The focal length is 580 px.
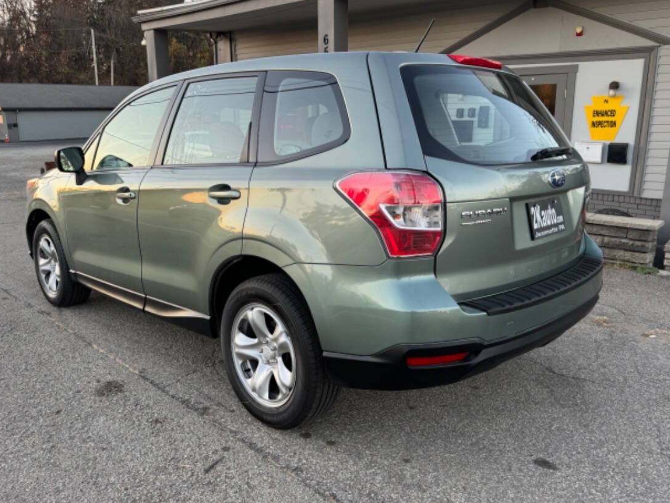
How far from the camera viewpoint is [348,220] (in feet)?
8.13

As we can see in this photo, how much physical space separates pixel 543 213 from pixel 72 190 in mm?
3347

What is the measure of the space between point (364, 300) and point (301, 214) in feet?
1.68

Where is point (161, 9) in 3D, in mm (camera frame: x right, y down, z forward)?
(-3671, -5112, 12360)

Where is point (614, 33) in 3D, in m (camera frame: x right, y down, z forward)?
(3.89, -3.02, 8.17)

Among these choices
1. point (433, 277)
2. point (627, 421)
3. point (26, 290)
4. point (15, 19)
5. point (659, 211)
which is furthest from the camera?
point (15, 19)

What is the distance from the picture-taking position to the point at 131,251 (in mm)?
3783

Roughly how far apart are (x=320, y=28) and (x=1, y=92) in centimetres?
4083

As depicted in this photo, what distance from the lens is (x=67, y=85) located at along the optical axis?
46.9m

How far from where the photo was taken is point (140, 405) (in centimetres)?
327

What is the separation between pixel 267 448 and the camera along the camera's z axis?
283 cm

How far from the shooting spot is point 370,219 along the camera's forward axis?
7.95 ft

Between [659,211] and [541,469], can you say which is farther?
[659,211]

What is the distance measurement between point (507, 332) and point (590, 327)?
230cm

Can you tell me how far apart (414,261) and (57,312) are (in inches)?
142

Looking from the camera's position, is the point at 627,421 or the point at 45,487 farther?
the point at 627,421

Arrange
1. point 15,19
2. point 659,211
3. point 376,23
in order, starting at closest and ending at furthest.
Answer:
point 659,211 → point 376,23 → point 15,19

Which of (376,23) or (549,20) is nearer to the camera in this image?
(549,20)

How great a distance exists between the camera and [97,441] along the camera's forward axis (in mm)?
2895

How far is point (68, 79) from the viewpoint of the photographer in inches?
2434

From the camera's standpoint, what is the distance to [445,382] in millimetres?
2492

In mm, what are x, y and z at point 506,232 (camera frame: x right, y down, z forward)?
(768, -87, 2634)

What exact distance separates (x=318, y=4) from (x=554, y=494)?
27.6ft
